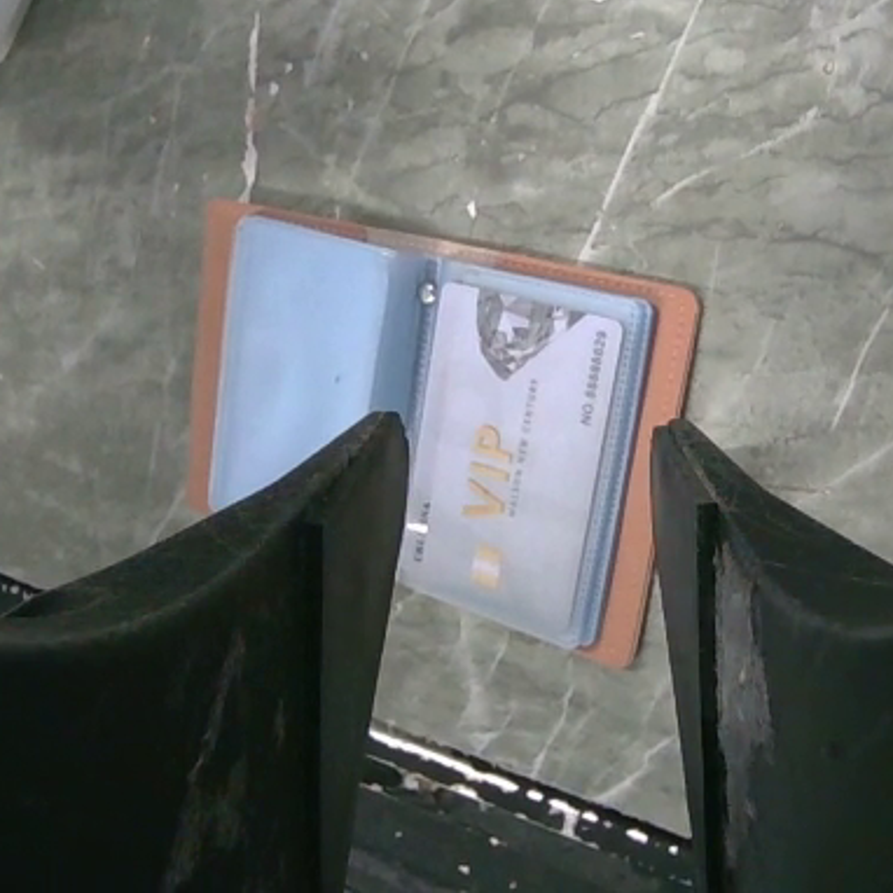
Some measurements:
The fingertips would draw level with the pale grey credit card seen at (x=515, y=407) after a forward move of 5.7 cm.
